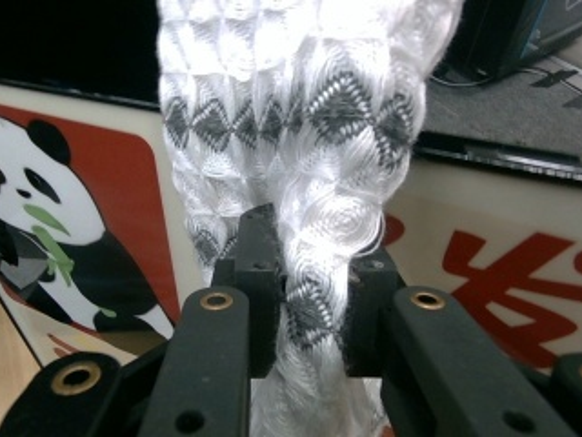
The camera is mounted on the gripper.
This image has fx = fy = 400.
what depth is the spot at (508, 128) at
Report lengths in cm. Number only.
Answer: 137.5
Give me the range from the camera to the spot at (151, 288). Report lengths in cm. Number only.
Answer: 17.2
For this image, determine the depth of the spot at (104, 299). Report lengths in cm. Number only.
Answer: 19.4
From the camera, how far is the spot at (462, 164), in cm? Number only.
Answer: 9.4
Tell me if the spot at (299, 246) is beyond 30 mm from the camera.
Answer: yes
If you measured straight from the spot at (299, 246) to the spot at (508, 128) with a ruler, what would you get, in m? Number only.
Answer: 1.518
